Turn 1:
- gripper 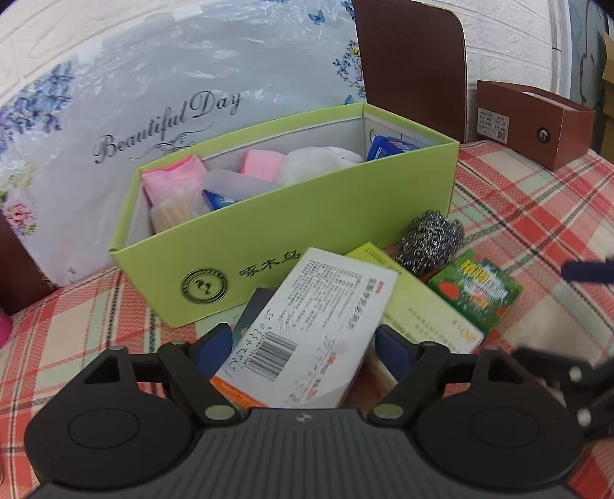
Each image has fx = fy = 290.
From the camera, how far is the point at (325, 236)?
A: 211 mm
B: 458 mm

A

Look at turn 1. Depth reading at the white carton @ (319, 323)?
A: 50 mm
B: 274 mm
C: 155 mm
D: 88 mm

C

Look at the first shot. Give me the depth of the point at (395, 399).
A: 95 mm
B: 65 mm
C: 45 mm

B

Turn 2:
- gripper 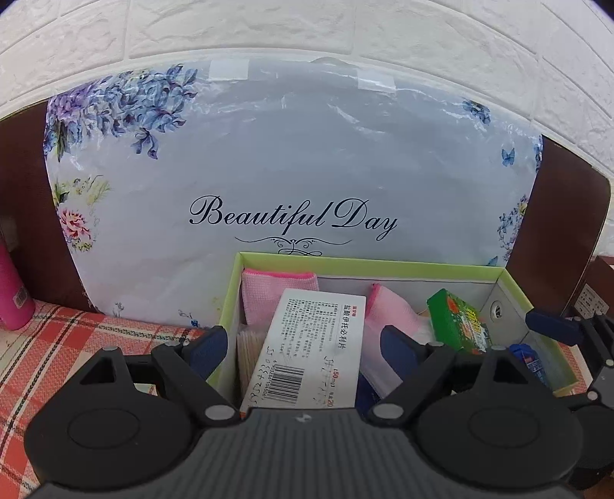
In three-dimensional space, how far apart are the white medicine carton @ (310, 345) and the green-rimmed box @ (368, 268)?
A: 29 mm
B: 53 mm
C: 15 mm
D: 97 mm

D

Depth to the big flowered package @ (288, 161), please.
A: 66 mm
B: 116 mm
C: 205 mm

C

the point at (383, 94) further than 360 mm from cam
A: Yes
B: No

B

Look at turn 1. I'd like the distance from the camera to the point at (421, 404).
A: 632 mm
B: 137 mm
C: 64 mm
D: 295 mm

C

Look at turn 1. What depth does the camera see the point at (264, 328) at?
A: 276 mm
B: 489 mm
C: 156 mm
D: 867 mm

C

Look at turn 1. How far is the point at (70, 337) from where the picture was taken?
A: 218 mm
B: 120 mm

A

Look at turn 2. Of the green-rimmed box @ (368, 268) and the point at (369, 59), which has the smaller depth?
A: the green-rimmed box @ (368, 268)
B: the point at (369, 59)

B

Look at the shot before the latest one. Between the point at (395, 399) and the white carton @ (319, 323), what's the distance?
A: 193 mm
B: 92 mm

B

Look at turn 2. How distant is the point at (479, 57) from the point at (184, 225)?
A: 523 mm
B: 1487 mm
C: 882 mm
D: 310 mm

D

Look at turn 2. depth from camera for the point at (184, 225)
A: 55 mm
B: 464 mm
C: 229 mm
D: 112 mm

C

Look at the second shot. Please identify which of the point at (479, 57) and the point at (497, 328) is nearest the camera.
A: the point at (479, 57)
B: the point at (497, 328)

A

